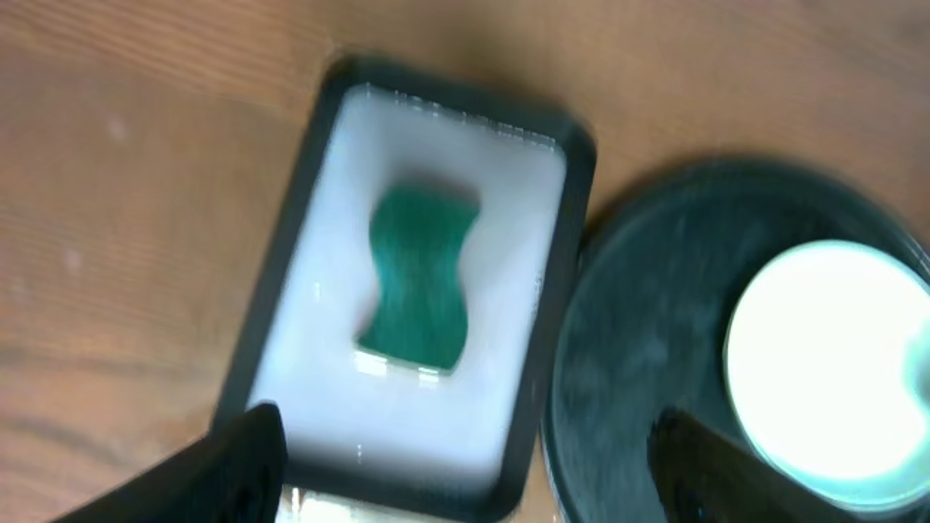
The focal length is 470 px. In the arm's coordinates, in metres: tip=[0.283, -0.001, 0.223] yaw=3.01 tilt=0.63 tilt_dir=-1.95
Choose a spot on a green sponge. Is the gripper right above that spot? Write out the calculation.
Green sponge: pixel (419, 276)
Where the gripper would land: (409, 364)
Gap right in the image ≈ 0.005 m
Gap up in the image ≈ 0.055 m
Image right, in the arm's axes = (cos(yaw), sin(yaw)) = (cos(3.01), sin(3.01)) = (-0.991, 0.131)
Image up, in the arm's axes = (-sin(yaw), cos(yaw)) = (-0.131, -0.991)
Move = gap right × image right + gap up × image up = 0.005 × (-0.991, 0.131) + 0.055 × (-0.131, -0.991) = (-0.012, -0.054) m
New position = tip + move = (0.283, -0.001) + (-0.012, -0.054) = (0.271, -0.055) m
Length of the move = √((-0.012)² + (-0.054)²) = 0.055 m
Lined up (within 0.02 m)? 0.055 ≥ 0.02, so no
